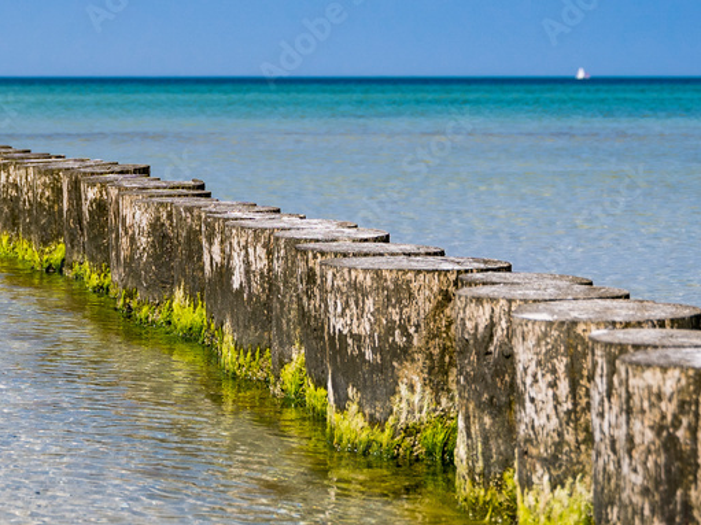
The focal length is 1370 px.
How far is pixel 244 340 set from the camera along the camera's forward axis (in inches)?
263

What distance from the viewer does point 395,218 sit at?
1515 cm

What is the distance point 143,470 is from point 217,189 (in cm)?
1400

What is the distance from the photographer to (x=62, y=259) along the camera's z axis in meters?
10.4

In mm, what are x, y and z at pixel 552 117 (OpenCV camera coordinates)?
(7782, -5639, 53502)

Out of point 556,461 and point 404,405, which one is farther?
point 404,405

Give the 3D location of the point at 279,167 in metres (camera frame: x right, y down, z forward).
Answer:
(-1.23, -1.64, 23.55)

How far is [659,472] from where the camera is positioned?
3.51m

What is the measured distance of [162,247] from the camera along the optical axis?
7.97 metres

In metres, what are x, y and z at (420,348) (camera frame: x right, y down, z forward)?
(0.25, 0.32, 5.04)

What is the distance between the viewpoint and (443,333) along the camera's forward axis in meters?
5.07

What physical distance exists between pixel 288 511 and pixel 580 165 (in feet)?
66.9

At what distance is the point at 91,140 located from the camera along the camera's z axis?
3277cm

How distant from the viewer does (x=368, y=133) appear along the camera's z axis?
122ft

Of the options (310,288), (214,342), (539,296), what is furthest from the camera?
(214,342)

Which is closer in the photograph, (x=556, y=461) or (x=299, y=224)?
(x=556, y=461)

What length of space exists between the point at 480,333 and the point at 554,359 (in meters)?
0.48

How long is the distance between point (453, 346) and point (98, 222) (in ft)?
16.1

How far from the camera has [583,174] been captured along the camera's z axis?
22.0 m

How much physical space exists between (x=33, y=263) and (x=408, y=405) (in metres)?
6.38

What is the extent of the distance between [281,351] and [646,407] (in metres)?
2.89

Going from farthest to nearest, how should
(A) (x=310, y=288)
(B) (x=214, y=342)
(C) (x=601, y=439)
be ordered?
1. (B) (x=214, y=342)
2. (A) (x=310, y=288)
3. (C) (x=601, y=439)
